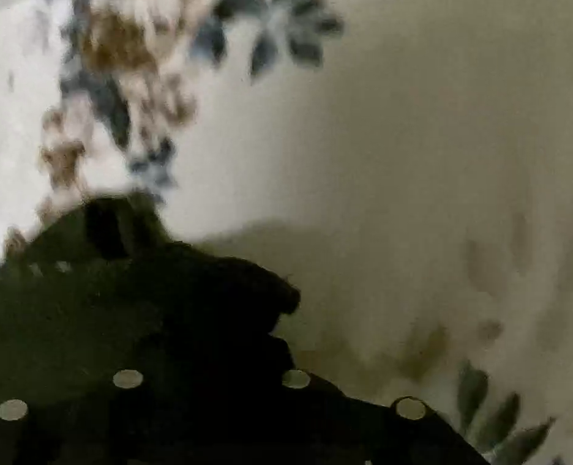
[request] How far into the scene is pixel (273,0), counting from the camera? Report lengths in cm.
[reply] 16.1 centimetres or so.
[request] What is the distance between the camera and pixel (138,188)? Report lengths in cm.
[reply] The camera is 17.9 centimetres from pixel (138,188).
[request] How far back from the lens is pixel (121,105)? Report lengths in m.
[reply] Pixel (121,105) sits about 0.184 metres away.
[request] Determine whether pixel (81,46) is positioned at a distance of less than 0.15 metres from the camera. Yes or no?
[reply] No.
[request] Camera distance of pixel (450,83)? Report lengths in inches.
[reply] Roughly 5.6 inches.
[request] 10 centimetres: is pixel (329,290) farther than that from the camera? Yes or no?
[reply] Yes.
